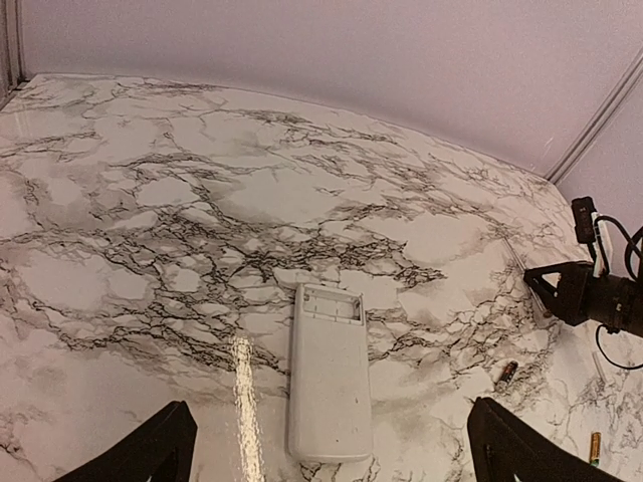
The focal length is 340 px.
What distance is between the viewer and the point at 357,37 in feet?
1.485

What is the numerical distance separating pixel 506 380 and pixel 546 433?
7.9cm

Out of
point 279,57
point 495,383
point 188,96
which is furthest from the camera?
point 279,57

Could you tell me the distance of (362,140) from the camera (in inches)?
18.67

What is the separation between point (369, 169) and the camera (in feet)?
1.403

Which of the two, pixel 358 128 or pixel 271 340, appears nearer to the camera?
pixel 271 340

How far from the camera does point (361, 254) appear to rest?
0.323 m

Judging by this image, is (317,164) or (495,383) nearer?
(495,383)

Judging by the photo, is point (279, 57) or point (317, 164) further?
point (279, 57)

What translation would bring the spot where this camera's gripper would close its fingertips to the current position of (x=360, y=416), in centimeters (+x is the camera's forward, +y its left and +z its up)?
(11.4, -2.1, -5.9)

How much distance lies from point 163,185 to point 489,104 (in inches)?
23.85

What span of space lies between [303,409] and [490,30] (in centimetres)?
61.9

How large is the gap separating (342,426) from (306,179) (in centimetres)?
25.8

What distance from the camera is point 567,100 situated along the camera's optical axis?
59.0 cm

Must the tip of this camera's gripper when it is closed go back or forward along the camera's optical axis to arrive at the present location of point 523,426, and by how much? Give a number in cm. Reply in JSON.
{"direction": "back", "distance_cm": 2.4}

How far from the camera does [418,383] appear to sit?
0.828 ft

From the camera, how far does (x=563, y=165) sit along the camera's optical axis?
737 mm

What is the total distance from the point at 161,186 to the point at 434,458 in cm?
33.0

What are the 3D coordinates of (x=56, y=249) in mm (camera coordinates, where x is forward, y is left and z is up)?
(210, 214, -1)

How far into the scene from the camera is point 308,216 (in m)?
0.331

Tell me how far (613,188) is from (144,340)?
0.942 metres

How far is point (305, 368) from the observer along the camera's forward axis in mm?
218

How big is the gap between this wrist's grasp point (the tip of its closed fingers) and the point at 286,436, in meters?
0.125

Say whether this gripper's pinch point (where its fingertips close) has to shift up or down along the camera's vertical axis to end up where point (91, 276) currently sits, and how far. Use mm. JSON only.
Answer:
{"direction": "up", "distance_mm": 32}

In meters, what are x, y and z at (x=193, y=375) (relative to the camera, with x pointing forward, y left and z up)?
(0.199, 0.087, -0.083)

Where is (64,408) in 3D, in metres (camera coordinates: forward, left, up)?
(0.149, 0.161, -0.098)

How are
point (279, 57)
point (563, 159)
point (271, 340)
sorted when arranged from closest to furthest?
point (271, 340), point (279, 57), point (563, 159)
